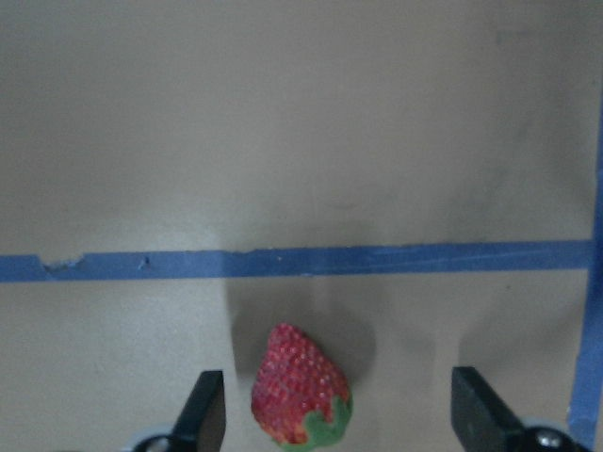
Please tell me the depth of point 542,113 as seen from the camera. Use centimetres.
13.3
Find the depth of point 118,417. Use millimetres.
163
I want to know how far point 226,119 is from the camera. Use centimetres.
13.8
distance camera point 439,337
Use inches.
5.9
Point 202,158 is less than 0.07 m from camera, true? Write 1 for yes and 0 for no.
0
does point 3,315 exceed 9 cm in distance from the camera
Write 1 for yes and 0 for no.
1
